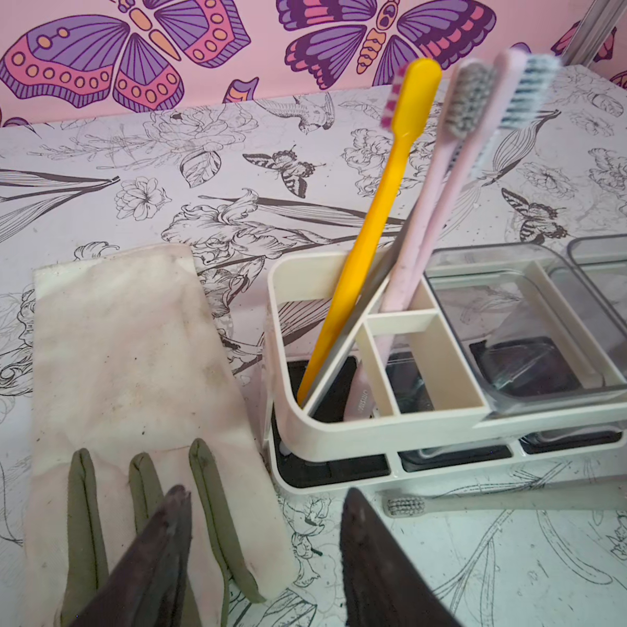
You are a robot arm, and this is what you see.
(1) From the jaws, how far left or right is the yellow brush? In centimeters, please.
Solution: 4.8 cm right
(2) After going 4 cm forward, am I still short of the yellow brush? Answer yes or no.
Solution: yes
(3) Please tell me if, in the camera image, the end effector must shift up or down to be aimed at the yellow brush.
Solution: up
